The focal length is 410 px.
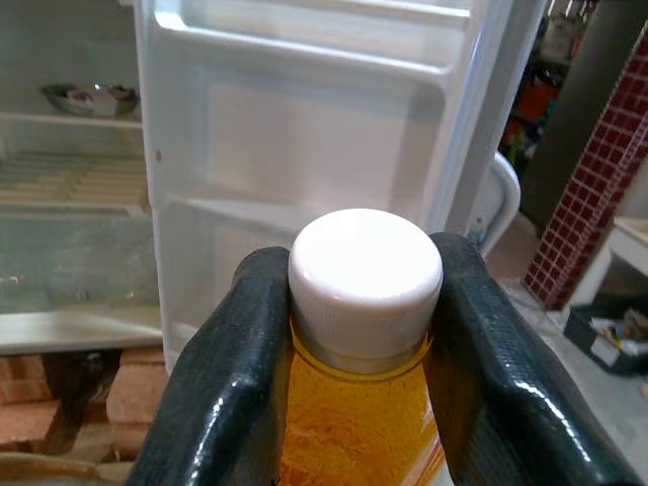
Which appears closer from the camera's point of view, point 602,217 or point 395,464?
point 395,464

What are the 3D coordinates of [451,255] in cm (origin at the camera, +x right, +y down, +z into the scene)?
(2.5, 0.3, 8.1)

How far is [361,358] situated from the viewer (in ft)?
0.238

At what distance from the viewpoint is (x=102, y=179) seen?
2.739 feet

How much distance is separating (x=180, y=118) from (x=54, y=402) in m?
0.704

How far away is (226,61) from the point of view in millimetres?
472

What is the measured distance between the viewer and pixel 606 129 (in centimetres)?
123.8

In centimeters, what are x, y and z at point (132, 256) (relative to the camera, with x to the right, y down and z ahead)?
(-37.8, 3.6, 81.3)

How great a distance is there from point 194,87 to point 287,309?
0.495m

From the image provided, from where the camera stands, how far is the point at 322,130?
1.626 ft

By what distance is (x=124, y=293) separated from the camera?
0.852 meters

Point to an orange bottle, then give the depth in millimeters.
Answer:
(354,425), 89 millimeters

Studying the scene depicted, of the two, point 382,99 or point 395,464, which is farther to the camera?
point 382,99

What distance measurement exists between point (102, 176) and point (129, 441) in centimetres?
52.3

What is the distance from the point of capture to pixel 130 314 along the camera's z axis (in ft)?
2.777

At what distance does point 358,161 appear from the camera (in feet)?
1.636

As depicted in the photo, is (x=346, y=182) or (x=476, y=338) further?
(x=346, y=182)

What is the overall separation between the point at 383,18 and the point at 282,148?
0.196 m
